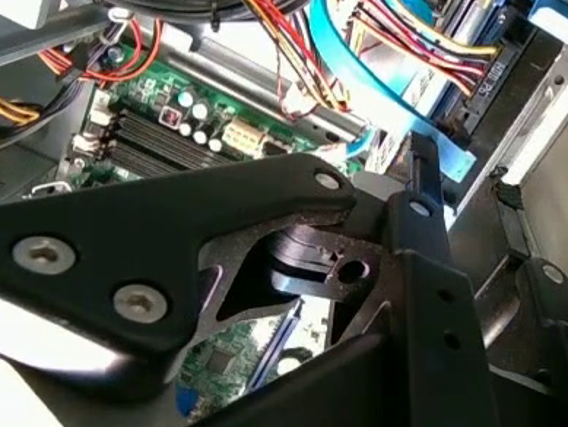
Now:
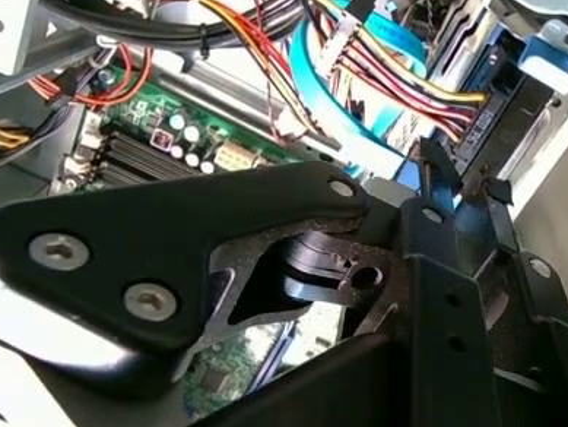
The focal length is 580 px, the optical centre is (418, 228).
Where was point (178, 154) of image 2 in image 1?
[187, 132]
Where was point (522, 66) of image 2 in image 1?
[532, 19]
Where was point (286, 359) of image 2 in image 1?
[291, 341]
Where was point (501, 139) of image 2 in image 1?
[511, 94]
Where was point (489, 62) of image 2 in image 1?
[499, 21]
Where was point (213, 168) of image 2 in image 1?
[221, 146]
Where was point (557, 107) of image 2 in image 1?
[565, 63]
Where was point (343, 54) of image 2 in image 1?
[359, 7]
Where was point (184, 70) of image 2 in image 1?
[193, 49]
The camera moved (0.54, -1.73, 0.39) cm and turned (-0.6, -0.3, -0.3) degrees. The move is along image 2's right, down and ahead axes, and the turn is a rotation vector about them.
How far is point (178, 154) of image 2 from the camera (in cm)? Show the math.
Same point in image 1: (187, 132)
Lens distortion: small
Without the rotation = (187, 132) rotated by (0.6, 0.3, 0.3) degrees = (191, 125)
Parallax in y = 125 - 154 = -29 px
Pixels from centre = 125 - 228 = -103 px
Depth = (focal length · move down - pixels from centre · move ahead) / parallax = (580 · (-1.73) - (-103) · 0.39) / (-29) = (-1003.4 - (-40.17)) / (-29) = -963.23 / (-29) = 33.2 cm
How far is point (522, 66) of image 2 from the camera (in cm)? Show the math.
Same point in image 1: (532, 19)
Lens distortion: small
Without the rotation = (532, 19) rotated by (0.6, 0.3, 0.3) degrees = (537, 12)
Parallax in y = 12 - 66 = -54 px
Pixels from centre = 12 - 228 = -216 px
Depth = (focal length · move down - pixels from centre · move ahead) / parallax = (580 · (-1.73) - (-216) · 0.39) / (-54) = (-1003.4 - (-84.24)) / (-54) = -919.16 / (-54) = 17.0 cm
